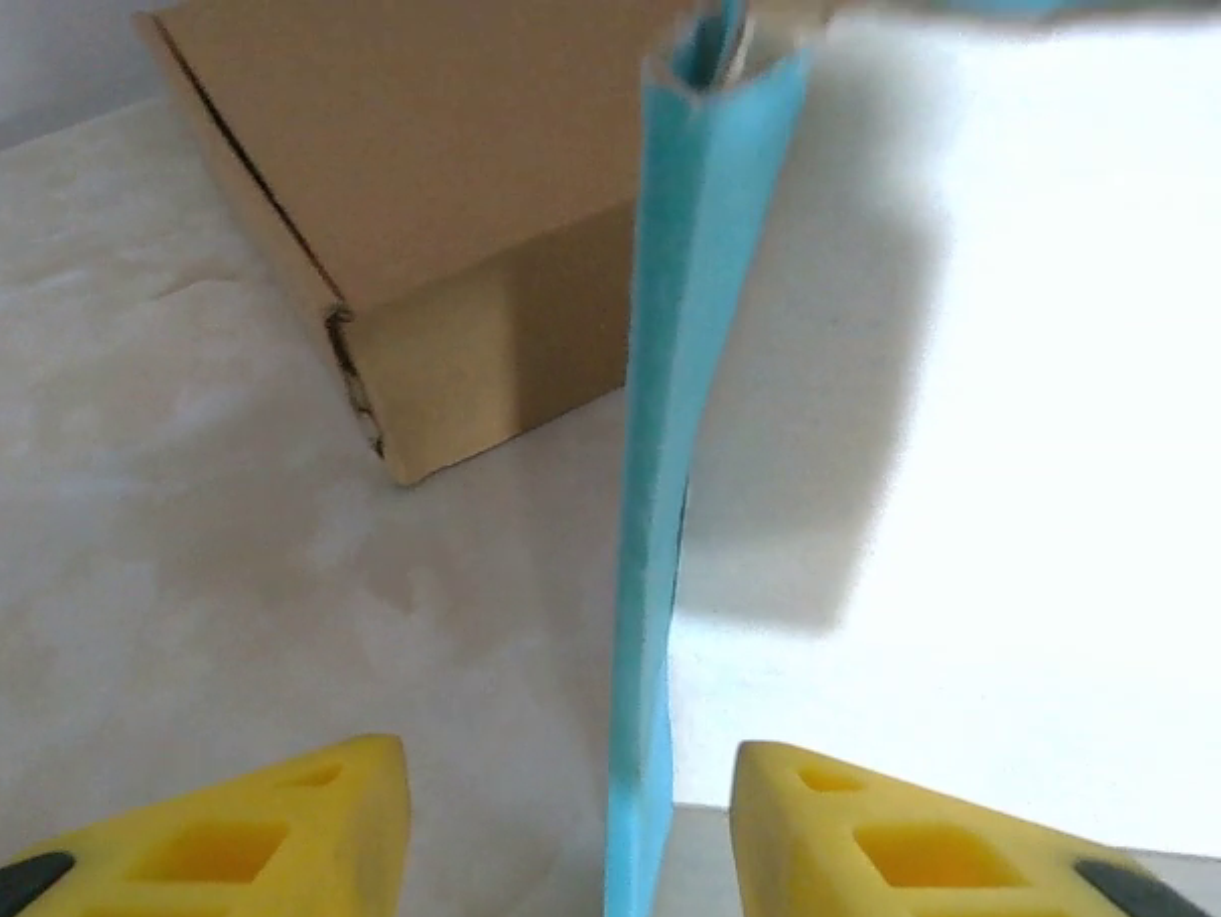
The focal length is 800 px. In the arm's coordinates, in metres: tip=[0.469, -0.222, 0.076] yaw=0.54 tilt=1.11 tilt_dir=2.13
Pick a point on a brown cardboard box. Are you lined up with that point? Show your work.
Brown cardboard box: pixel (436, 202)
Going straight down, the gripper lands at: (575, 884)
Error right in the image ≈ -0.030 m
Error up in the image ≈ 0.124 m
Image right, in the arm's axes = (cos(yaw), sin(yaw)) = (cos(0.54), sin(0.54)) = (0.858, 0.514)
Image up, in the arm's axes = (-sin(yaw), cos(yaw)) = (-0.514, 0.858)
Move = error right · image right + error up · image up = -0.030 · (0.858, 0.514) + 0.124 · (-0.514, 0.858) = (-0.089, 0.091) m
New position = tip + move = (0.469, -0.222) + (-0.089, 0.091) = (0.380, -0.131) m
Distance to move = √((-0.089)² + 0.091²) = 0.127 m
Lined up (within 0.02 m)? 0.127 ≥ 0.02, so no
